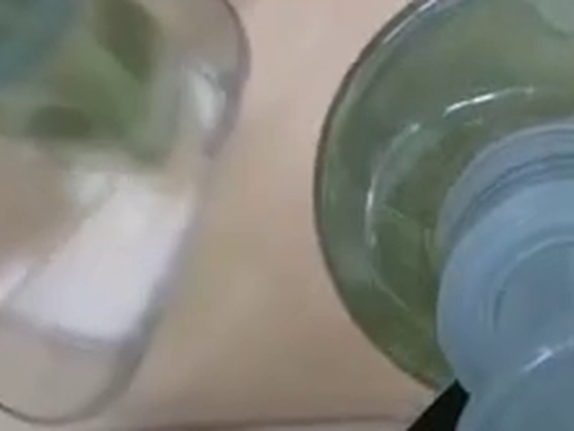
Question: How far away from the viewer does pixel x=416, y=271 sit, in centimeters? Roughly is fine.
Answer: 11 cm

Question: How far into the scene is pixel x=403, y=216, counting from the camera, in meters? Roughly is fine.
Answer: 0.11 m

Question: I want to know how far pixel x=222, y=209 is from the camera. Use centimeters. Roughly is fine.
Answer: 42 cm

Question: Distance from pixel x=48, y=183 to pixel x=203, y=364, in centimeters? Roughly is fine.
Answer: 11 cm

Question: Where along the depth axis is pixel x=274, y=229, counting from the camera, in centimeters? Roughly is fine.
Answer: 42 cm

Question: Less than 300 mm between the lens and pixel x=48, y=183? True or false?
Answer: False

